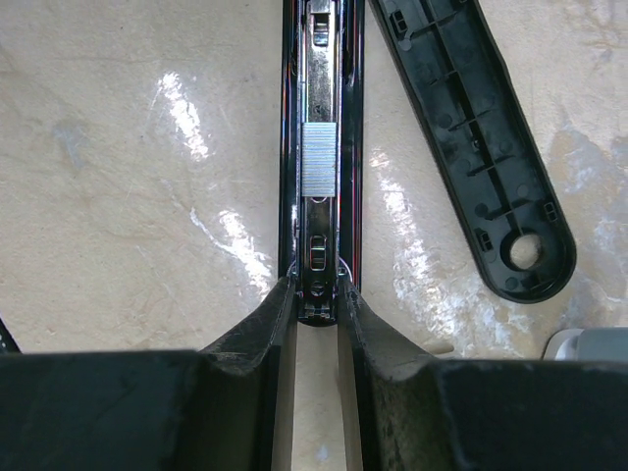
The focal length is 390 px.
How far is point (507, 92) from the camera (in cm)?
16.0
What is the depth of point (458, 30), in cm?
15.7
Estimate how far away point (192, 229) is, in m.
0.171
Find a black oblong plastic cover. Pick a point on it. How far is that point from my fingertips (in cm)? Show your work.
Where the fingertips would meet: pixel (318, 288), depth ≈ 14.9 cm
Black oblong plastic cover: pixel (442, 43), depth ≈ 15.7 cm
Ahead = object depth - fingertip depth = 15.7 - 14.9 = 0.8 cm
Right of the fingertips ≈ 5.1 cm
Down from the fingertips ≈ -9.9 cm
Distance = √(ahead² + right² + down²) = √(0.8² + 5.1² + (-9.9)²) = 11.2 cm
